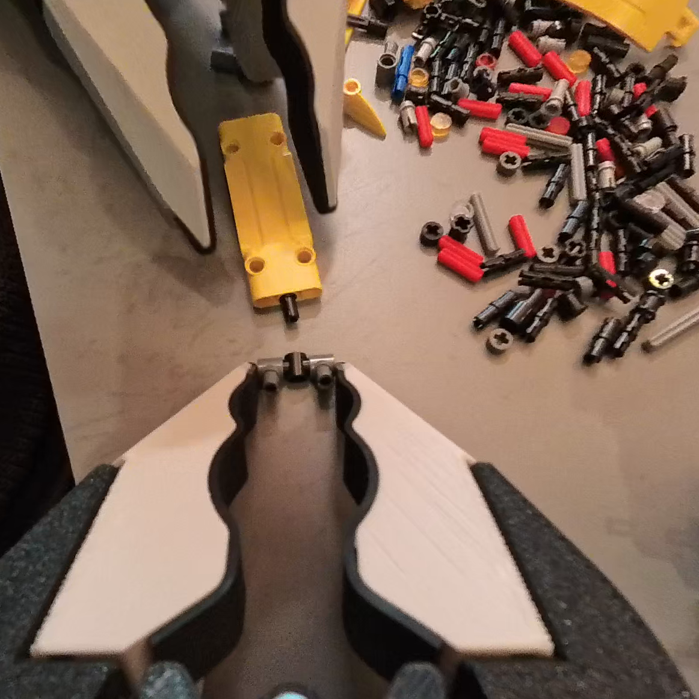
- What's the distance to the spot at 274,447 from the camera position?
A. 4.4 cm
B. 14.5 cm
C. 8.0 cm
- B.
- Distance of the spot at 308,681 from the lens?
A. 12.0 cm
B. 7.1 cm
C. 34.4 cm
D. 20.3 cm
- A.
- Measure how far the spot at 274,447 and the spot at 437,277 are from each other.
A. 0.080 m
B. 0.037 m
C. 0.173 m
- A.
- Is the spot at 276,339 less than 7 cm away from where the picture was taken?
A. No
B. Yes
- A.
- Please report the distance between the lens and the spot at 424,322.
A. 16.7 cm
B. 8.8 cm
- A.
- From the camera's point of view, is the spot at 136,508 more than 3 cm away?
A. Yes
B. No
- A.
